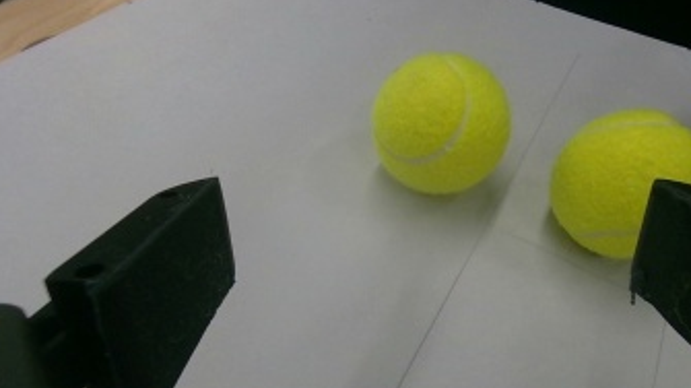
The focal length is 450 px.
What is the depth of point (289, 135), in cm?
25.3
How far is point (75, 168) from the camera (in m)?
0.22
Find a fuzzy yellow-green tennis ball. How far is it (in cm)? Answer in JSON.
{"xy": [442, 114], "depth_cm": 18.7}
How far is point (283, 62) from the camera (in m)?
0.29
